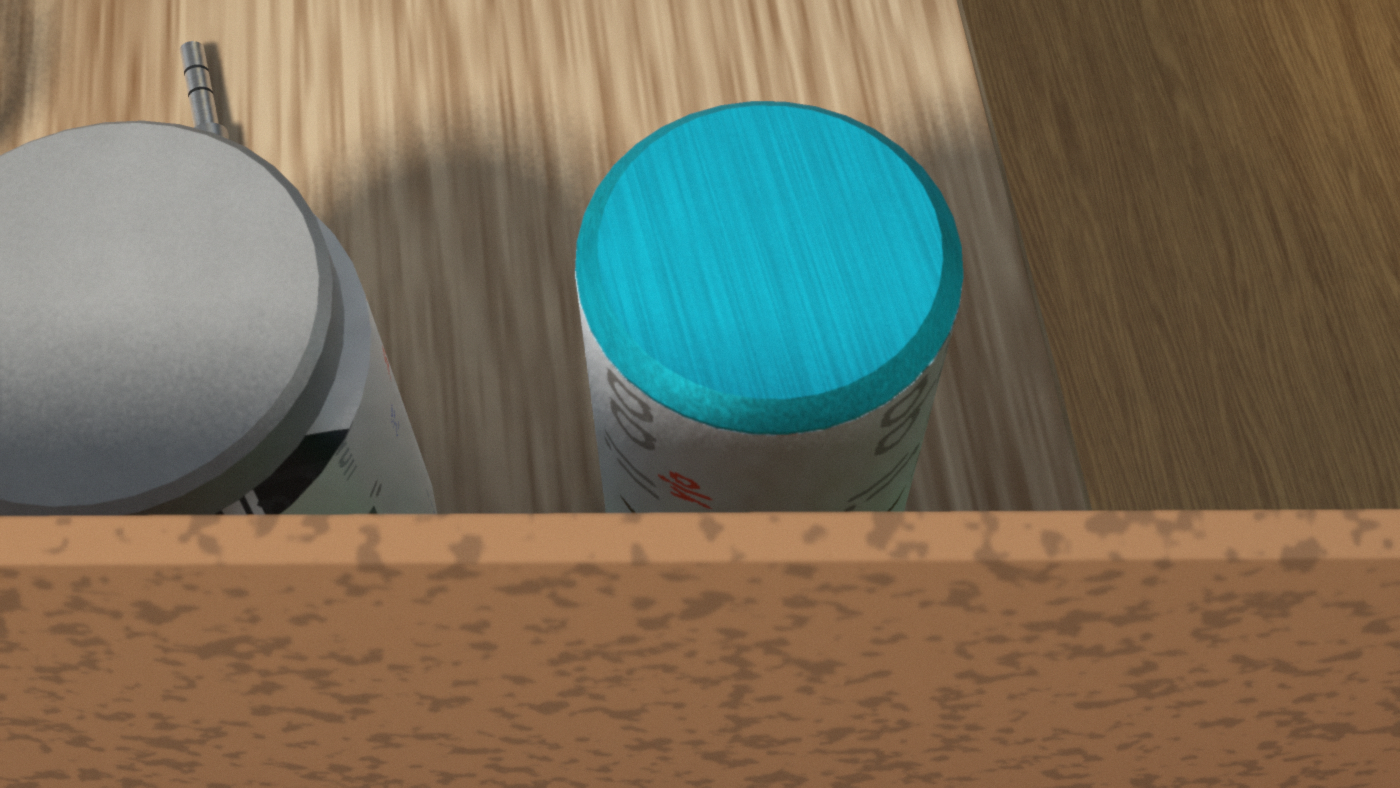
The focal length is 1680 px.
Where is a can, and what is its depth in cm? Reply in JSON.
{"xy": [765, 314], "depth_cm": 27.7}
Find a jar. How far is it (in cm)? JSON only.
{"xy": [186, 339], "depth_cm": 28.5}
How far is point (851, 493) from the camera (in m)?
0.303
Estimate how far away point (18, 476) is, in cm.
27.3
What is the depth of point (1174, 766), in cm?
21.7
